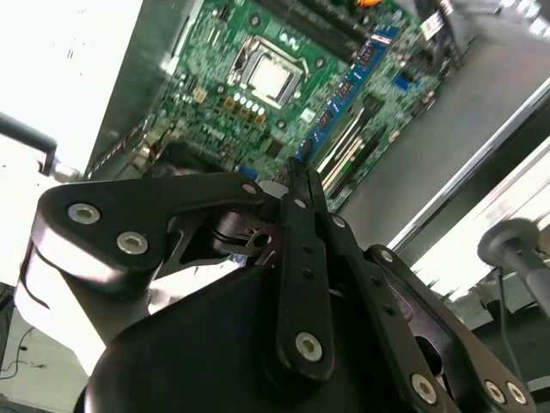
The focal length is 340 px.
Q: What is the distance between the camera and the point at (181, 90) in millimeters?
A: Approximately 362 millimeters.
Q: What is the distance between the camera and the point at (514, 390) in millimeters?
A: Approximately 85 millimeters.
Q: What is the distance between the camera and the point at (348, 303) in millimeters?
A: Approximately 94 millimeters.
Q: What is the distance between the camera and the point at (278, 39) in millimeters?
A: Approximately 334 millimeters.
